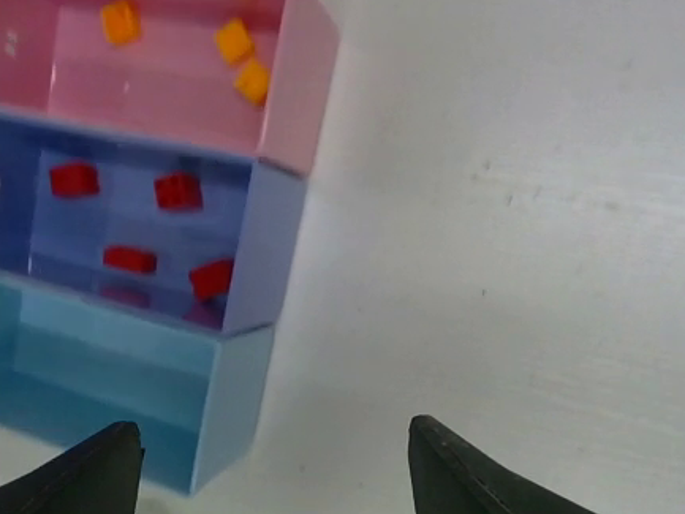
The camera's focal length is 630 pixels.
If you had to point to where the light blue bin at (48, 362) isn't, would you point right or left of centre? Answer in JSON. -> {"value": "right"}
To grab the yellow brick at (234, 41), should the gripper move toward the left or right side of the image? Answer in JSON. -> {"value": "left"}
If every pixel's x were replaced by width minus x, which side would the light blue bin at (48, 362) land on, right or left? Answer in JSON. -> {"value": "right"}
